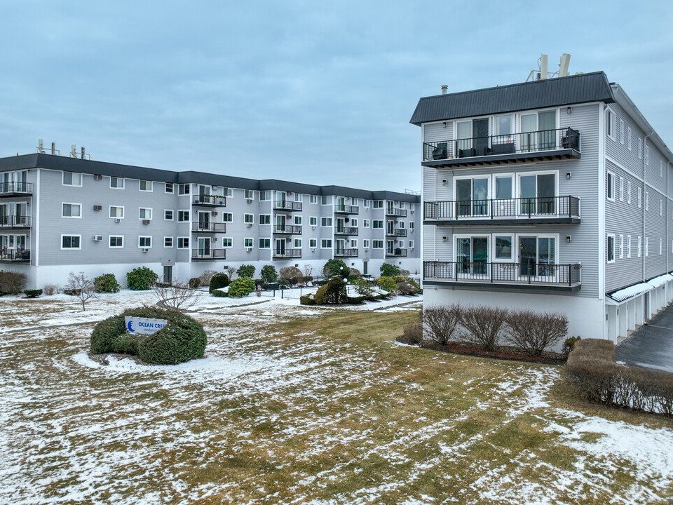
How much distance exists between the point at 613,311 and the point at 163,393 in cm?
1723

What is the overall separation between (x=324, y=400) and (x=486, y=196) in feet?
39.1

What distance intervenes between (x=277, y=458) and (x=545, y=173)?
50.5 ft

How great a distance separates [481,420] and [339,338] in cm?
1072

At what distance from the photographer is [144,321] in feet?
55.6

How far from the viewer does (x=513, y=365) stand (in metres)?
16.5

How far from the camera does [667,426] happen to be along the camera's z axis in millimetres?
10405

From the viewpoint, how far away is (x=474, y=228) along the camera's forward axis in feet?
67.2

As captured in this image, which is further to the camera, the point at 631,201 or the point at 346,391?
the point at 631,201

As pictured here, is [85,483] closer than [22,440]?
Yes

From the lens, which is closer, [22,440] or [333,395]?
[22,440]

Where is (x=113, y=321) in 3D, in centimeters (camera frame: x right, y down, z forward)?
(-816, 253, 1776)

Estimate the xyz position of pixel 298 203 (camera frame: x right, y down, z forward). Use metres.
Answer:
(-4.26, -5.53, 55.31)

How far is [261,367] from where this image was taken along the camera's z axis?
15854 mm

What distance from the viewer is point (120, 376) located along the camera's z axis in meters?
14.7

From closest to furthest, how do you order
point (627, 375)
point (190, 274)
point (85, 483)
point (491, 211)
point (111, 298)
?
point (85, 483), point (627, 375), point (491, 211), point (111, 298), point (190, 274)

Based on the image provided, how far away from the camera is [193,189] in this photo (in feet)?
155

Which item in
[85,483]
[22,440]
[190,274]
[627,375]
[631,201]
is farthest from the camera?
[190,274]

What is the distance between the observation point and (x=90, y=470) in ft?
27.3

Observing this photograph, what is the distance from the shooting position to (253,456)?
894 cm

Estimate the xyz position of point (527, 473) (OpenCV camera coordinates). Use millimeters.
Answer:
(3243, 3745, 8309)

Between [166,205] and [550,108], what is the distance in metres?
37.4

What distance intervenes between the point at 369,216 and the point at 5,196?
40567mm
